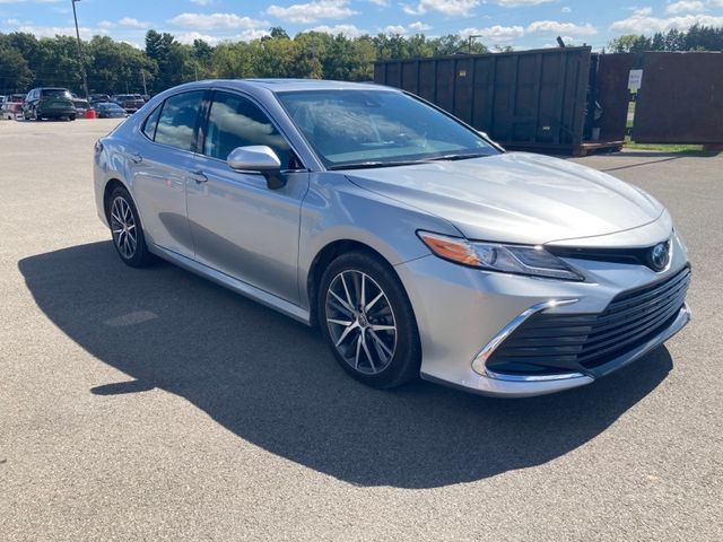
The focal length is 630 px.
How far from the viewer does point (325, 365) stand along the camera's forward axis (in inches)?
150

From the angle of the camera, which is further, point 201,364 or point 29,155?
point 29,155

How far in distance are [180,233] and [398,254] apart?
2.33 meters

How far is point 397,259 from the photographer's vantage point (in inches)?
123

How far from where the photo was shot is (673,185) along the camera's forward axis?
34.4 feet

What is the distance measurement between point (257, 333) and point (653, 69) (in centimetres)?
1527

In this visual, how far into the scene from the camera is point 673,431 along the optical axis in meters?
3.01

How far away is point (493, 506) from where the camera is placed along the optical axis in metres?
2.52

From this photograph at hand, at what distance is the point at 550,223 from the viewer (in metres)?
3.03

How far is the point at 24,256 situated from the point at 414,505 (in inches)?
206

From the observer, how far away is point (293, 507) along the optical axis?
99.4 inches

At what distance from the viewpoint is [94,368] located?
3.76 m

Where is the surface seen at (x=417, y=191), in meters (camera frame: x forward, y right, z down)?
(3.28, 0.29, -0.41)

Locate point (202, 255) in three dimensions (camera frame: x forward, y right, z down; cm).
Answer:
(466, -117, -11)

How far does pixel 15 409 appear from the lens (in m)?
3.30

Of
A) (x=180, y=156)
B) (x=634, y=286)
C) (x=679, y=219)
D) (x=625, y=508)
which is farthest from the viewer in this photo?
(x=679, y=219)

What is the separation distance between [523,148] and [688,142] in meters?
4.23

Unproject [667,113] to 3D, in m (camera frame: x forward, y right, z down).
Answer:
(16.30, 7.88, -4.07)

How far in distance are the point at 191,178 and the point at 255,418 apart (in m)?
2.03

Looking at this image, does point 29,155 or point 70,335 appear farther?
point 29,155

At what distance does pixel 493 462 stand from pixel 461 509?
1.26 ft

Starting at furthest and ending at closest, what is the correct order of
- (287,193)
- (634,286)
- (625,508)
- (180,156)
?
(180,156), (287,193), (634,286), (625,508)

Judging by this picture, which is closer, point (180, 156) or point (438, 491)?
point (438, 491)
